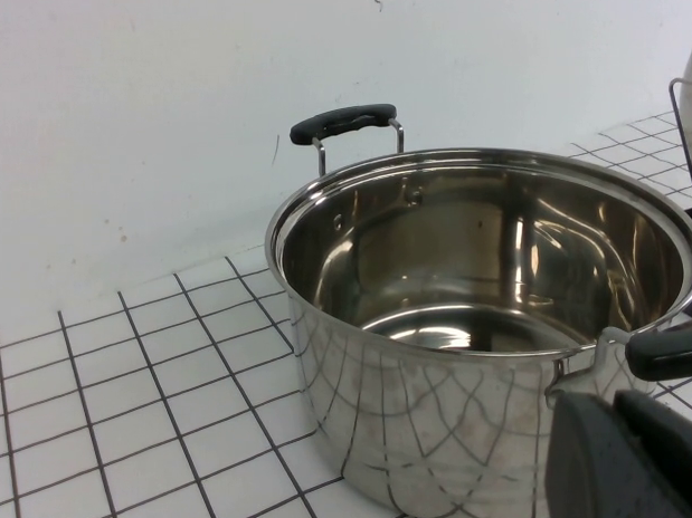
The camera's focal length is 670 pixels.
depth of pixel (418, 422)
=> The depth is 0.318 m.
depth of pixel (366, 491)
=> The depth is 0.379 m.
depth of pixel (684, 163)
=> The depth is 0.770 m.
